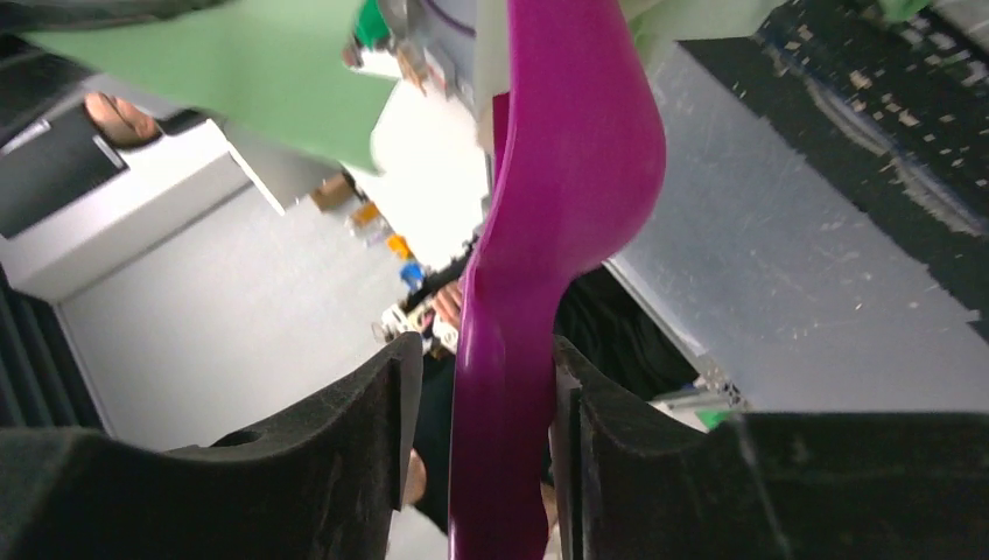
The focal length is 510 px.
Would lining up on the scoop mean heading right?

Yes

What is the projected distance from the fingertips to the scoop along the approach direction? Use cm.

0.6 centimeters

